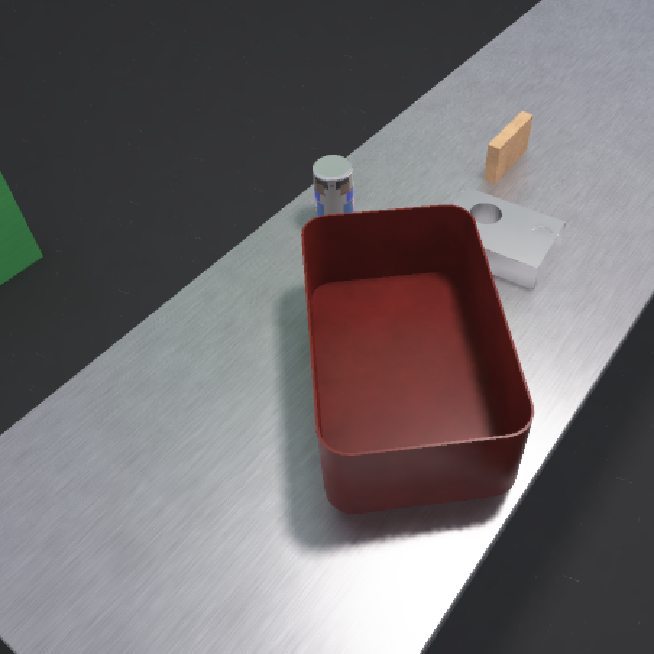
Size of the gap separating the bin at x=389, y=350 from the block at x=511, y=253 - 3.1 centimeters
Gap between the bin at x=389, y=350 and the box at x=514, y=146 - 24.8 centimeters
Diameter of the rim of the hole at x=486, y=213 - 5.4 centimeters
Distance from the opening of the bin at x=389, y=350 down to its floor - 14.1 centimeters
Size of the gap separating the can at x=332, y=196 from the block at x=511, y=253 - 14.7 centimeters
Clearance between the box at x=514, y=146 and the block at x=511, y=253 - 8.8 centimeters
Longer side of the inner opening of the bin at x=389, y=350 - 39.8 centimeters
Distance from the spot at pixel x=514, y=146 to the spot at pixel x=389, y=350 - 50.4 centimeters
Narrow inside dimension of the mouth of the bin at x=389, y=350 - 24.8 centimeters
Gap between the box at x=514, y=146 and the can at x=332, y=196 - 26.1 centimeters
